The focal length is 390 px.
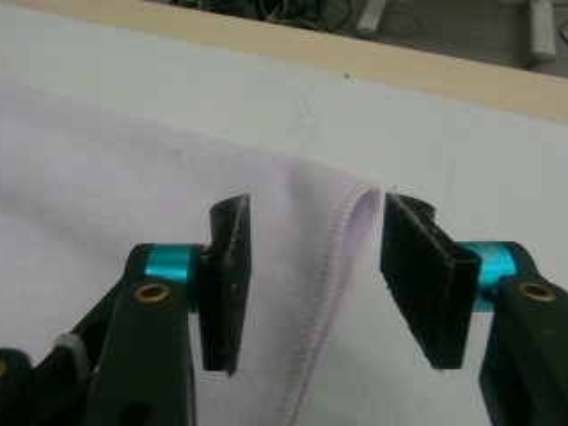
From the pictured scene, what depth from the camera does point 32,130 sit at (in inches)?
8.30

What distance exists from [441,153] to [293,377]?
0.417ft

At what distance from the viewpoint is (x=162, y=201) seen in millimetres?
178

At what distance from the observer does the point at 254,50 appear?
26.4 centimetres

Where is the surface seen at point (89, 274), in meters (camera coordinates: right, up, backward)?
(-0.080, -0.025, -0.156)

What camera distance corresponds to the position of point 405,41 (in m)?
1.40

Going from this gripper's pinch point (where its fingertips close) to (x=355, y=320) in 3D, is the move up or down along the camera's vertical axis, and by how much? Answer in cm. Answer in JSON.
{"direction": "down", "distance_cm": 3.3}

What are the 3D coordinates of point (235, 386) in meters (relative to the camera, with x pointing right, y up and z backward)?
(-0.016, -0.058, -0.129)

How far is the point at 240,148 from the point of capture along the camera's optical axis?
196 millimetres

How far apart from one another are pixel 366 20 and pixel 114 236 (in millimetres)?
1457

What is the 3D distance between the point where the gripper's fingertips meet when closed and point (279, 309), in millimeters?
45

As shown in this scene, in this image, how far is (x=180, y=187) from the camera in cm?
18.2

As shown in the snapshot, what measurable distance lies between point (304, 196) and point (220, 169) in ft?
0.15

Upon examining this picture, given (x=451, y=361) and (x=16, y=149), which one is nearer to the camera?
(x=451, y=361)

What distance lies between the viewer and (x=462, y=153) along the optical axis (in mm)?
189

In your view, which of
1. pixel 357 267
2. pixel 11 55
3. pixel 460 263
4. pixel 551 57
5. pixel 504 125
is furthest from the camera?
pixel 551 57

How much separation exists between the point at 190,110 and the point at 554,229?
0.19 metres

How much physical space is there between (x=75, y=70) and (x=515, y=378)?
0.910 ft

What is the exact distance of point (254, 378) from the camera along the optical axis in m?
0.13

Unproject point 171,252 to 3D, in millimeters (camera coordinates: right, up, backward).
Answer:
(-24, -8, -80)

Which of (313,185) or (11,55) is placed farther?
(11,55)

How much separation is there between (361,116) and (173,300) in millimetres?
169

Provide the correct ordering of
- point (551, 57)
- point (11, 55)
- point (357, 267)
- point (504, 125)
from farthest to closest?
1. point (551, 57)
2. point (11, 55)
3. point (504, 125)
4. point (357, 267)

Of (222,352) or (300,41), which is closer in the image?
(222,352)

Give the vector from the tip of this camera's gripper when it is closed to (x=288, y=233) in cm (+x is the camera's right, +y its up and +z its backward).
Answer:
(-0.5, -0.2, -5.2)

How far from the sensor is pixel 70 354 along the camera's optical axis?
0.06m

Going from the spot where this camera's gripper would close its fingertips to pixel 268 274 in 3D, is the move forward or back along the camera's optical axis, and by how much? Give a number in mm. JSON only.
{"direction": "forward", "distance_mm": 41}
